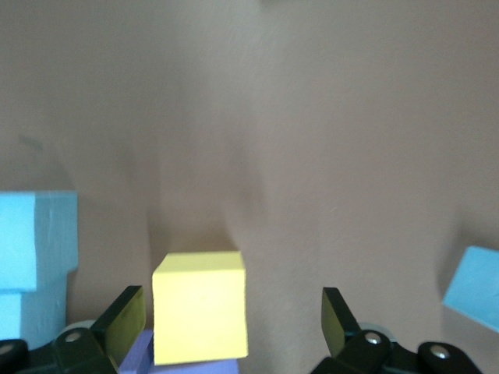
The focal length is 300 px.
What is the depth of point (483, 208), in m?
0.285
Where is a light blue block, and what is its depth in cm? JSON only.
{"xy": [472, 295], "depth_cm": 25.7}
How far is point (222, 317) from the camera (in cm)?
19.9
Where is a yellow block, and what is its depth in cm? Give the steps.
Pixel: (198, 287)
Edges: (153, 309), (244, 306)
Span in the image = sqrt((244 - 153)^2 + (309 - 306)^2) = 91 px
Physical span: about 5.9 cm
Distance from the camera = focal length * physical span / span in the image = 300 * 5.9 / 91 = 19.5 cm
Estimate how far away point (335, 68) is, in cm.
27.1
